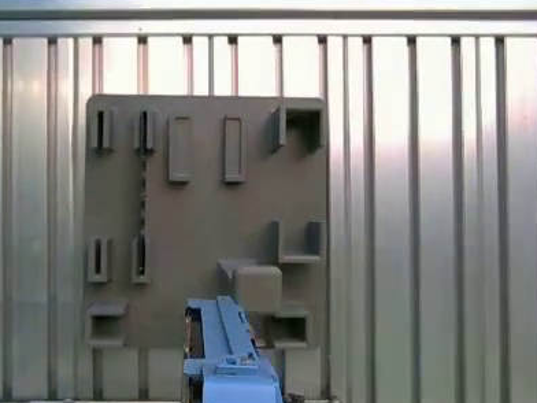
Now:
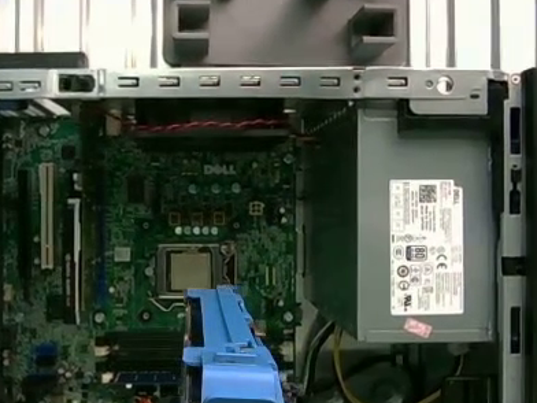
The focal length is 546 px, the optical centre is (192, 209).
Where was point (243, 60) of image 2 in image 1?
[161, 344]
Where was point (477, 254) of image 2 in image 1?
out of view
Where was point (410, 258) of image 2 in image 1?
out of view
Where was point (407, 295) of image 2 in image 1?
out of view
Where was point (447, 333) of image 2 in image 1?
out of view
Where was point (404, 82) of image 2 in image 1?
out of view
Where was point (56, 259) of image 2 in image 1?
out of view
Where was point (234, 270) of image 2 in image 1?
out of view
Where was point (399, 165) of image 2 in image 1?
out of view
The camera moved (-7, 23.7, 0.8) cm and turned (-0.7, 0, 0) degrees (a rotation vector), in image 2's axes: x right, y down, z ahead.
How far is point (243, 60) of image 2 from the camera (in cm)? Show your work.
Same point in image 1: (161, 344)
Lens distortion: small
Corrected for the turn = (161, 344) rotated by (0.7, 0, 0) degrees = (161, 337)
Shift in y = 337 - 60 = 277 px
Pixels from centre = 337 - 209 = 128 px
Depth = (focal length · move down - pixels from centre · move ahead) / shift = (546 · 23.7 - 128 · 0.8) / 277 = (12940.2 - 102.4) / 277 = 12837.8 / 277 = 46.3 cm
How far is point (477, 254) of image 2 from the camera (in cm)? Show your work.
Same point in image 1: out of view, so can't triangulate
Estimated depth ≈ 31.1 cm
